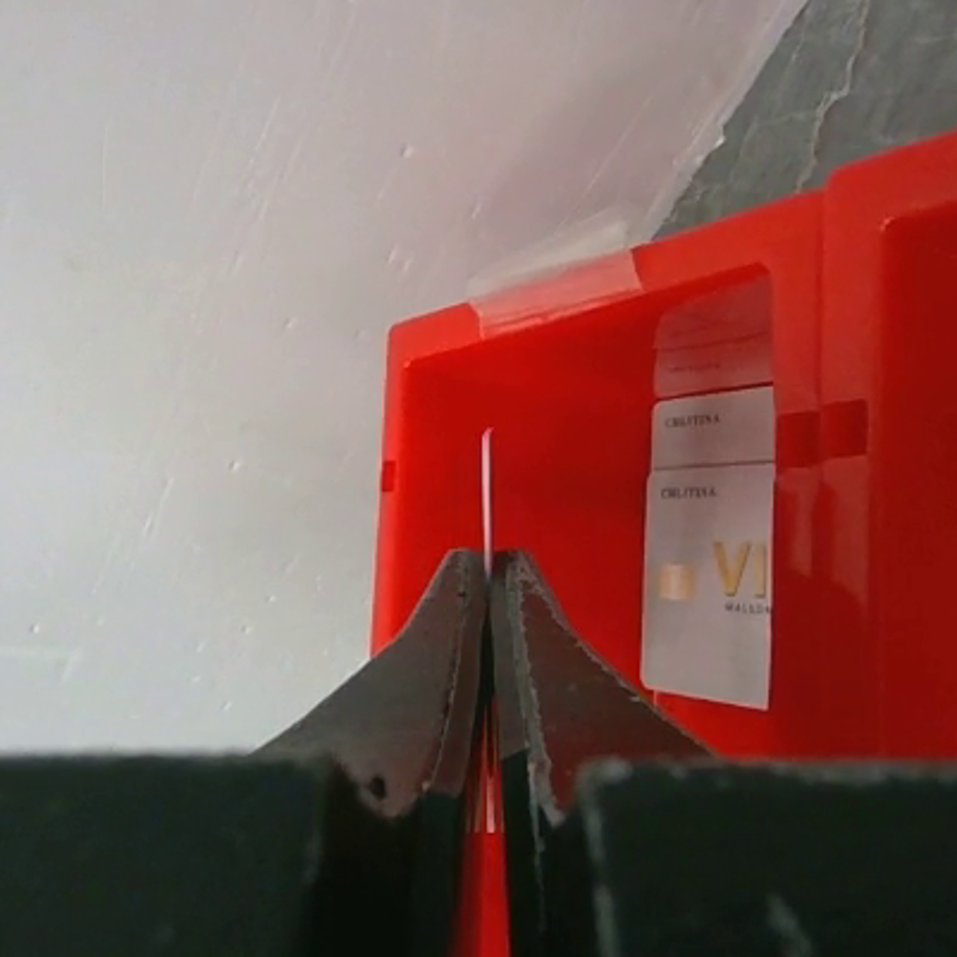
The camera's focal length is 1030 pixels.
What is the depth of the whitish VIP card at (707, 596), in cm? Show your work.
True span ≈ 5.3 cm
Endpoints: (705, 699), (711, 470)
Span in the image = √((711 - 705)² + (699 - 470)²) = 229 px
Distance from the camera = focal length · true span / span in the image = 1030 · 5.3 / 229 = 23.8 cm
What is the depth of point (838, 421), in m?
0.130
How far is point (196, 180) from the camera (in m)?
0.232
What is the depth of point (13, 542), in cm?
29.3
